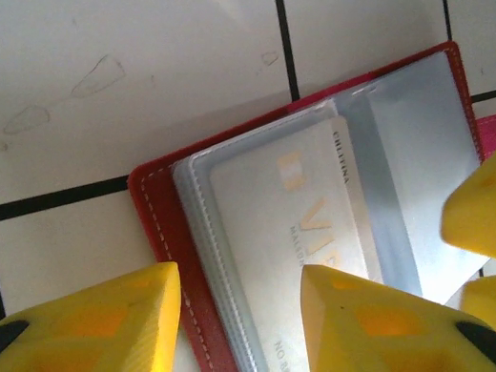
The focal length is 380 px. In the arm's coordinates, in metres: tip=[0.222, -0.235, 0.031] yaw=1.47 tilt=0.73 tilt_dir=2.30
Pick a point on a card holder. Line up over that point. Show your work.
Card holder: at (155, 200)
Spot straight below the gripper: (213, 269)
Gap right in the image ~ -0.016 m
Gap up in the image ~ 0.018 m
Image right, in the arm's axes = (cos(yaw), sin(yaw)) = (cos(1.47), sin(1.47)) = (0.101, 0.995)
Image up, in the arm's axes = (-sin(yaw), cos(yaw)) = (-0.995, 0.101)
Move = gap right * image right + gap up * image up = -0.016 * (0.101, 0.995) + 0.018 * (-0.995, 0.101) = (-0.020, -0.014) m
Target = tip + move = (0.222, -0.235) + (-0.020, -0.014) = (0.202, -0.249) m
Distance to move = sqrt((-0.020)**2 + (-0.014)**2) = 0.024 m
Lined up before the move (within 0.02 m)? 0.024 >= 0.02, so no
